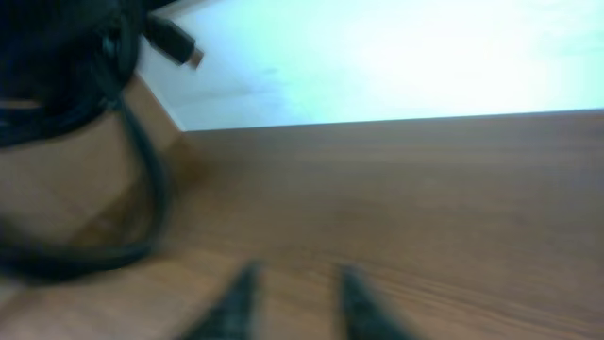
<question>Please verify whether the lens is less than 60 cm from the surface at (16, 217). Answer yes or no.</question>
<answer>no</answer>
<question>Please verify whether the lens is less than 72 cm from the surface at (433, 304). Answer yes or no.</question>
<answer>yes</answer>
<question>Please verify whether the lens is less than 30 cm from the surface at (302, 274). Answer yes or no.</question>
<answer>no</answer>
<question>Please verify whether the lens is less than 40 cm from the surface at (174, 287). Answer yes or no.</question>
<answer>no</answer>
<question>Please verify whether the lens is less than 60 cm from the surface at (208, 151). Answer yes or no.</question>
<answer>no</answer>
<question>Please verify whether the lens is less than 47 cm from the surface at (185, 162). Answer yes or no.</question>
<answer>no</answer>
